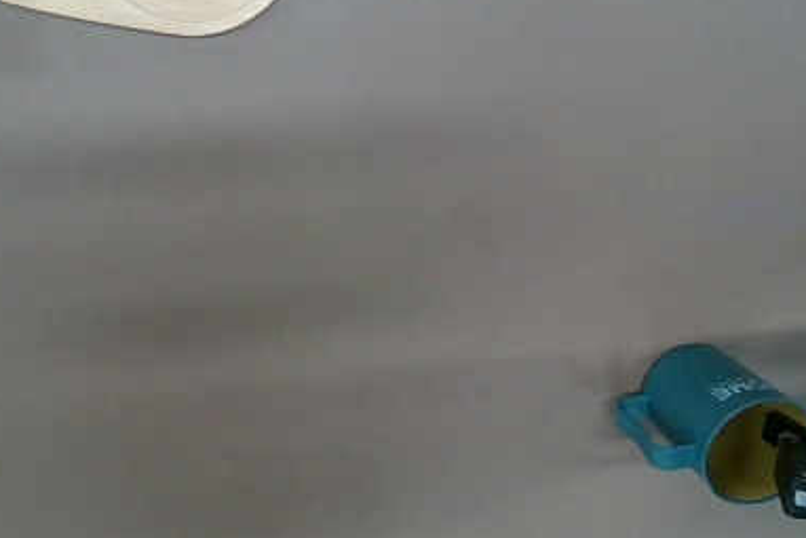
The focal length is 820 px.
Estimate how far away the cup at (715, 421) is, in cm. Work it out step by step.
Physical size ≈ 7.9 cm
Endpoints: (683, 469), (749, 373)
Size in the image = √((749 - 683)² + (469 - 373)²) = 116 px
Distance from the camera = focal length × physical size / size in the image = 820 × 7.9 / 116 = 55.8 cm
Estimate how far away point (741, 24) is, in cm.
53.3
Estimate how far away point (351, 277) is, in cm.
55.6
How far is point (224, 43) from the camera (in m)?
0.498
